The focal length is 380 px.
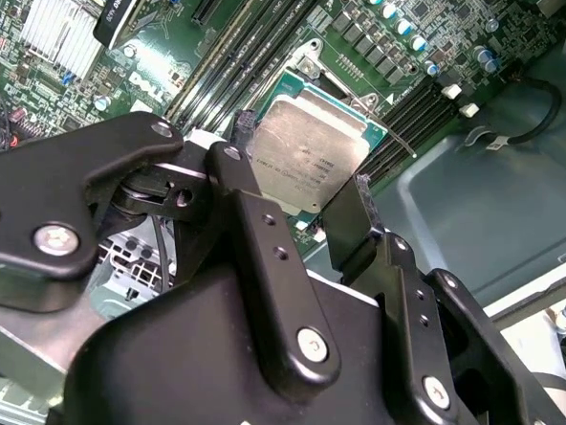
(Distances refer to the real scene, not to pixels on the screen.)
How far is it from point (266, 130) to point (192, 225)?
4.7 centimetres

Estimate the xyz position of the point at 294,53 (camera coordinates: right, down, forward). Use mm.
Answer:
(8, -106, 252)

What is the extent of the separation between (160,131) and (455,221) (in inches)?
7.80

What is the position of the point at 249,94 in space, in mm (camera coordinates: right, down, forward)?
(-24, -83, 267)

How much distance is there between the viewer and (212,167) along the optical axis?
0.351 feet

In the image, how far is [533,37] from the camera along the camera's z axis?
24.7 cm

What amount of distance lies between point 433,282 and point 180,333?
3.50 inches

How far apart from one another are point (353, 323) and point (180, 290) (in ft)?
0.13

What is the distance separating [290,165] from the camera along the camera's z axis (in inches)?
5.80

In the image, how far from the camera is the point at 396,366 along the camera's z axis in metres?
0.08

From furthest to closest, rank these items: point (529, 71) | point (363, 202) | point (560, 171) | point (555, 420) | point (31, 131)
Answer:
point (31, 131), point (529, 71), point (560, 171), point (363, 202), point (555, 420)

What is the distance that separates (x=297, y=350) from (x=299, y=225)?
254mm

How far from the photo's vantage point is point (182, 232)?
110 mm

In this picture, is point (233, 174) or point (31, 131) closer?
point (233, 174)

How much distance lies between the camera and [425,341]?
84mm

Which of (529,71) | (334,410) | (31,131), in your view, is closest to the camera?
(334,410)

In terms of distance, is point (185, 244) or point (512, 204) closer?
point (185, 244)

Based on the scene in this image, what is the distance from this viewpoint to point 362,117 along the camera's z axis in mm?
141

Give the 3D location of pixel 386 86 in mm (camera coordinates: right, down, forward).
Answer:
(72, -87, 265)

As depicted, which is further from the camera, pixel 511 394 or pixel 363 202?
pixel 363 202

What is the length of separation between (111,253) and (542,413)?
342mm

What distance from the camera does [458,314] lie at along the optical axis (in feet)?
0.37

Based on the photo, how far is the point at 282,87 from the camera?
13.1 centimetres
